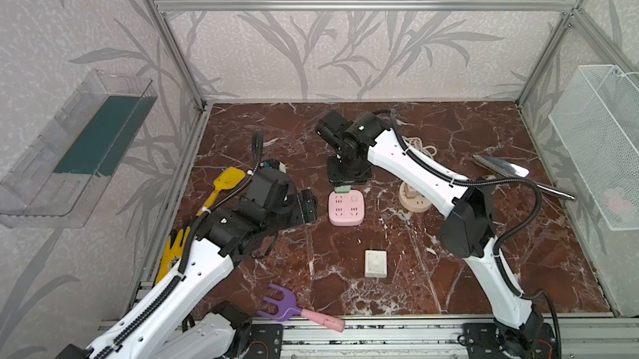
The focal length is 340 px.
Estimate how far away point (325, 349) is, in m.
0.748
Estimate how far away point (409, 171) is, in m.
0.589
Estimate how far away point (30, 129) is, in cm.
61.4
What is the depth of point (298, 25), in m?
1.049
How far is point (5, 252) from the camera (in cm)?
57.0
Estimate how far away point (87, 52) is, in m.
0.750
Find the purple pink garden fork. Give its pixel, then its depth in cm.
(287, 310), 78.0 cm
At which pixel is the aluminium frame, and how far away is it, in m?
(582, 340), 0.769 m
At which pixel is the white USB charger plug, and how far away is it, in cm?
(375, 262), 84.4 cm
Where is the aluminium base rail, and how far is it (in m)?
(584, 343), 0.767 m
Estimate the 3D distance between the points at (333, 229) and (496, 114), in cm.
72.0
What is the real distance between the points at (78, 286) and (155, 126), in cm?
45.7
